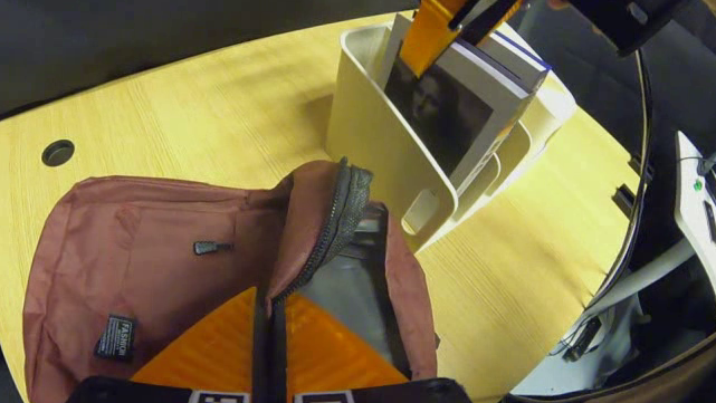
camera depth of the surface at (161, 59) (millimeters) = 498
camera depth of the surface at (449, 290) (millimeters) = 432
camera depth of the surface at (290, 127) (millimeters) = 518
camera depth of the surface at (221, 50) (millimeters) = 580
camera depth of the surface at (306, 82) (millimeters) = 584
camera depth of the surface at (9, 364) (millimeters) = 224
